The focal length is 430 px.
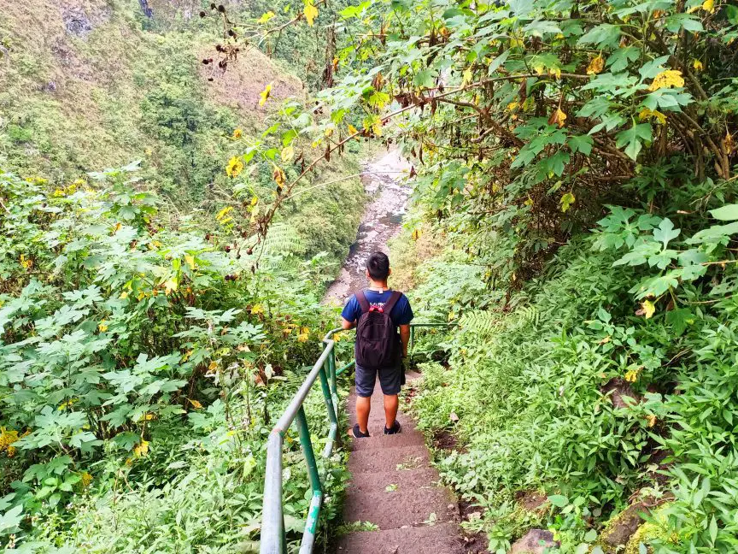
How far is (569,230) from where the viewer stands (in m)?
4.13

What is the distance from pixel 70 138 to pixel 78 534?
33.2 metres

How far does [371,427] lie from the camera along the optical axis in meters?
5.18

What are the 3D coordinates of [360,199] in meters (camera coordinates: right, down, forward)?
(-0.68, -6.38, 35.55)

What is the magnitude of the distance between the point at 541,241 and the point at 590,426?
213 centimetres

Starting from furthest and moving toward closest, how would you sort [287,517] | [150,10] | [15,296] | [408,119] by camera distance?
[150,10], [15,296], [408,119], [287,517]

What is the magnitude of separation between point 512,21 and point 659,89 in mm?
834

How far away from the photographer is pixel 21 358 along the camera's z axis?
14.6 feet

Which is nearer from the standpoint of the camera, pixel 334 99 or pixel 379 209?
pixel 334 99

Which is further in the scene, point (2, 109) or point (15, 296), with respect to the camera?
point (2, 109)

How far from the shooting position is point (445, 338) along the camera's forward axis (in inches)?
279

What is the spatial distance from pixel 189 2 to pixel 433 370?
5913 centimetres

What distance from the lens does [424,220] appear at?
7.90 meters

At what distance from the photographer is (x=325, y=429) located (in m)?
4.36

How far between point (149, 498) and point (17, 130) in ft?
105

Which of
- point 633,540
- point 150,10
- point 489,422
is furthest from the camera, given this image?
point 150,10

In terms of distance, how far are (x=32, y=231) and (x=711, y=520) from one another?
24.9ft

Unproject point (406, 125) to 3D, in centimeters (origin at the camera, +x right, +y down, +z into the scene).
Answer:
(42, -167, 473)

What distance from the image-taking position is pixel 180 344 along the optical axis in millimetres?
5414

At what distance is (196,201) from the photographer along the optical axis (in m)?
33.2

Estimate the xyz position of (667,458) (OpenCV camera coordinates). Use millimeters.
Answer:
(1590, 965, 2230)

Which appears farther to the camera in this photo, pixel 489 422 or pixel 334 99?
pixel 489 422

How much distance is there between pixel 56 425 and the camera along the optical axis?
4.01 meters
